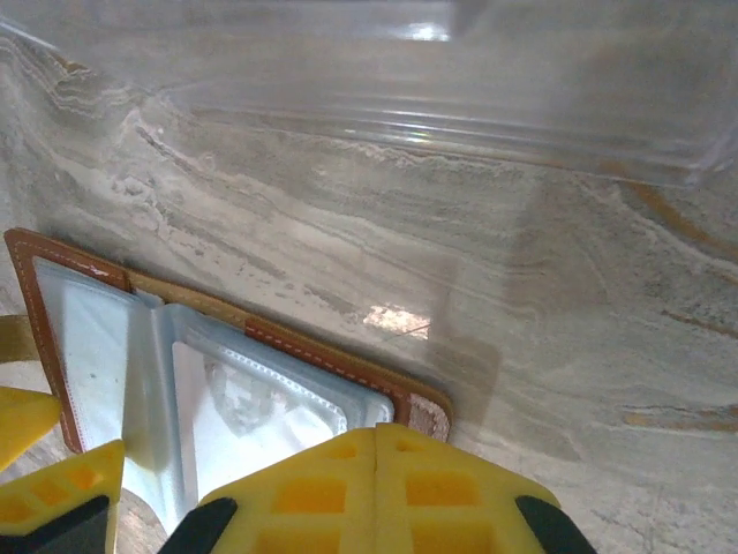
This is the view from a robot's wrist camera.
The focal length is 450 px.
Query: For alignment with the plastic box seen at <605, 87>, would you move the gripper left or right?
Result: Right.
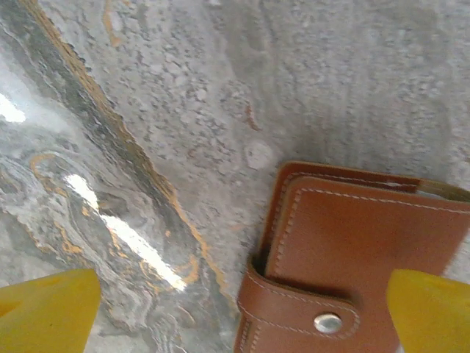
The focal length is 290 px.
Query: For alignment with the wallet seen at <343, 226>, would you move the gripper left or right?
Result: Right.
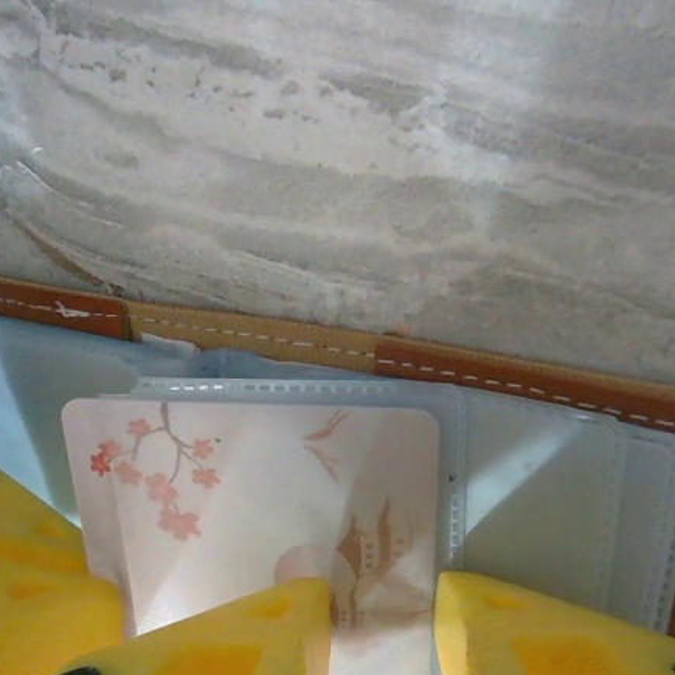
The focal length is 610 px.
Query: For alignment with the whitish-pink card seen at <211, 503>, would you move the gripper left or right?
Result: Left.
